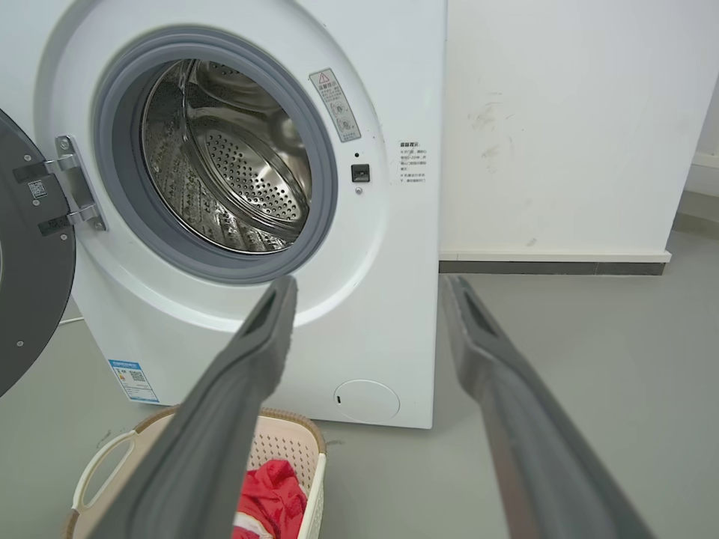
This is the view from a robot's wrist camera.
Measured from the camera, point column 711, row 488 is 54.4 cm away.
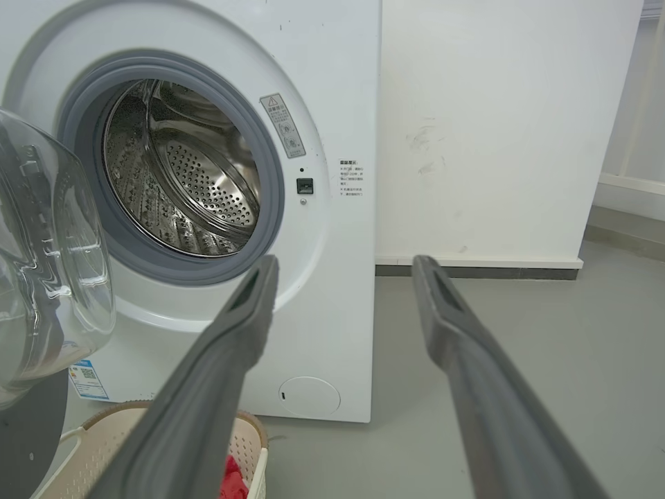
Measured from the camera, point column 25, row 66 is 43.8 cm away.
